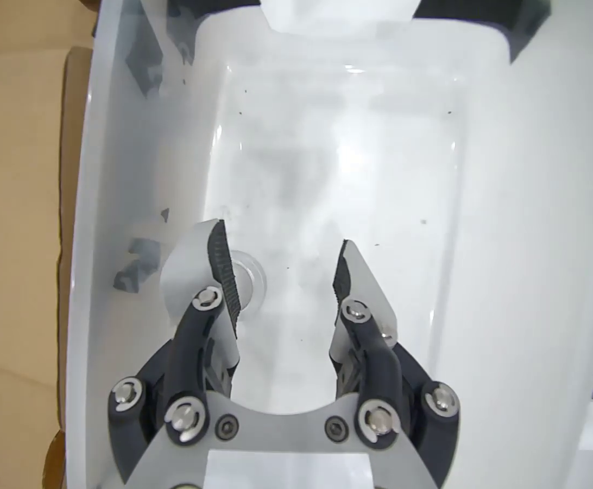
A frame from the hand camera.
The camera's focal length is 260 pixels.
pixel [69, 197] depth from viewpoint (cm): 9
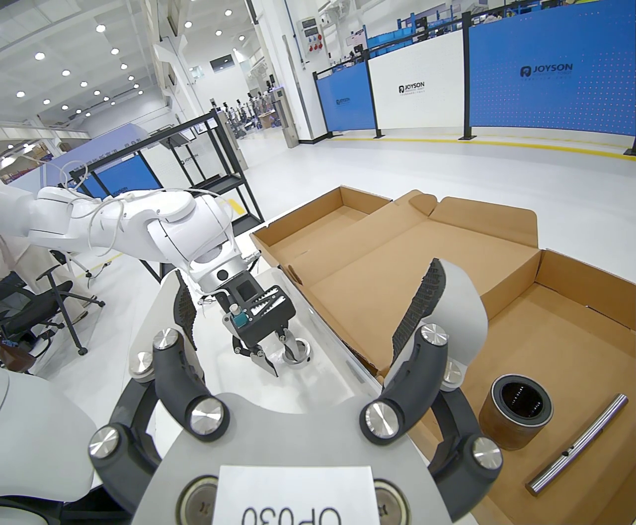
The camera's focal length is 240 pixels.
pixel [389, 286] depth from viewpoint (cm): 39
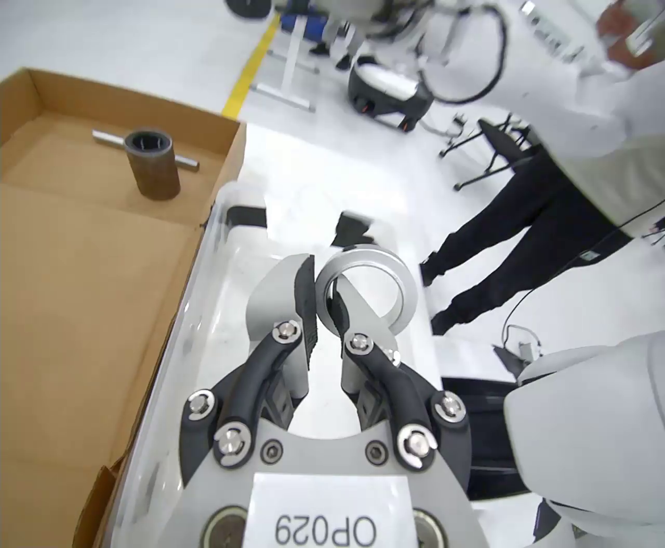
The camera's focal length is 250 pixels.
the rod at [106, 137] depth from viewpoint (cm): 34
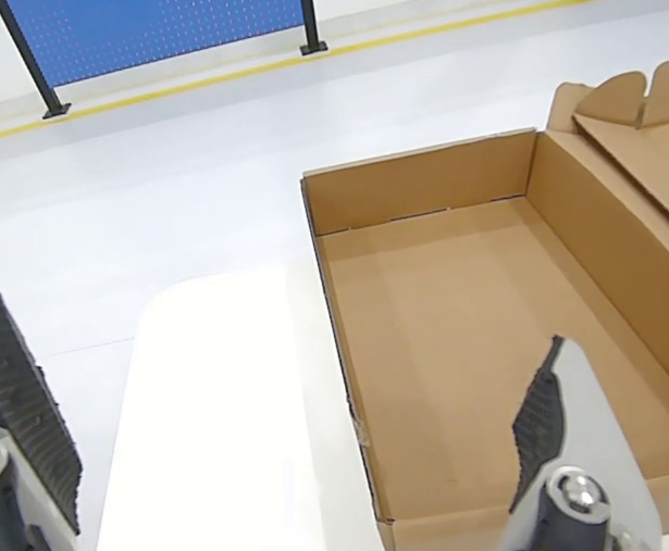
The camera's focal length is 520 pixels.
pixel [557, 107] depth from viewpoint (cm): 49
